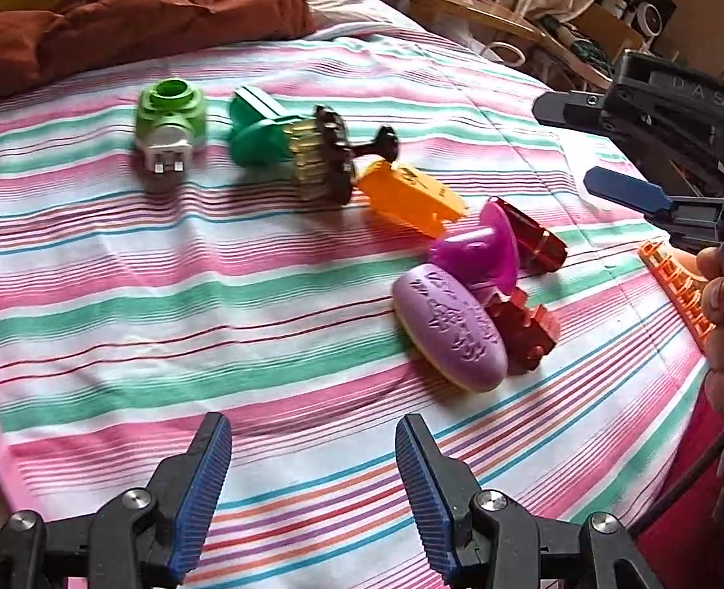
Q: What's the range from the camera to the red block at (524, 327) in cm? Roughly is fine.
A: Around 21 centimeters.
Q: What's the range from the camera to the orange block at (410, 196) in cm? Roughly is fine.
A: Around 24 centimeters.
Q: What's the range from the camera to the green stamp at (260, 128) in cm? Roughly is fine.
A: Around 22 centimeters.
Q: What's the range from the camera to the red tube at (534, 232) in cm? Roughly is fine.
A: Around 27 centimeters.
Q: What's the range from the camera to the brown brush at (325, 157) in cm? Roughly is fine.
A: Around 21 centimeters.
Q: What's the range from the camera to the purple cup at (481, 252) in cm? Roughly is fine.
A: Around 22 centimeters.
